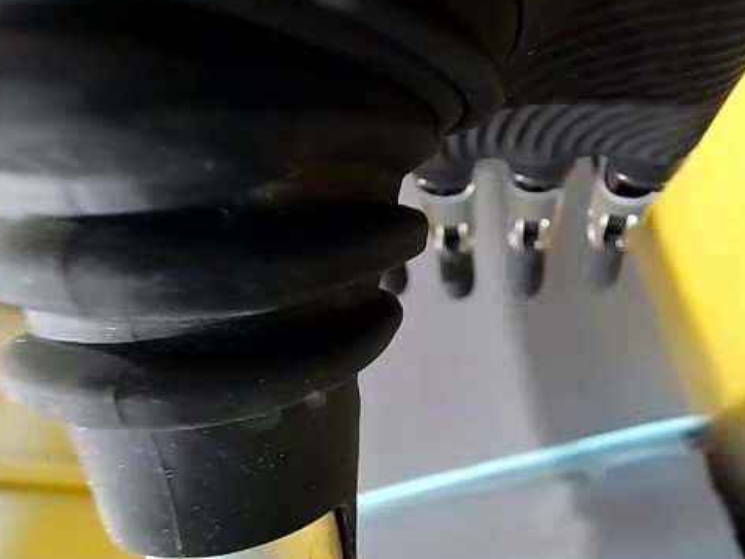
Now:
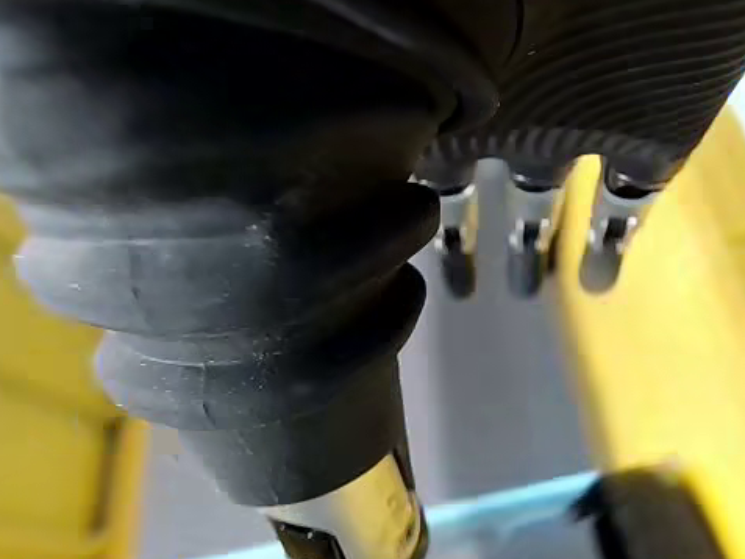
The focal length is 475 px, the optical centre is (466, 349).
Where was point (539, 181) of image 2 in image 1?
on the gripper
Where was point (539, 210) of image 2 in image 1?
on the gripper
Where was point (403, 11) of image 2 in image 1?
on the gripper
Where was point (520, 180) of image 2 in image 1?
on the gripper
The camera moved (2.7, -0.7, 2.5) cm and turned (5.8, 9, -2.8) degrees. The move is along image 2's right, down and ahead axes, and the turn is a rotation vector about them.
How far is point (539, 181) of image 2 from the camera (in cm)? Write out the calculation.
Same point in image 1: it moves with the camera, so can't triangulate
Depth by eye ≈ 14.3 cm
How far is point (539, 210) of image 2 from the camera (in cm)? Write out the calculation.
Same point in image 1: it moves with the camera, so can't triangulate
Depth by eye ≈ 16.9 cm
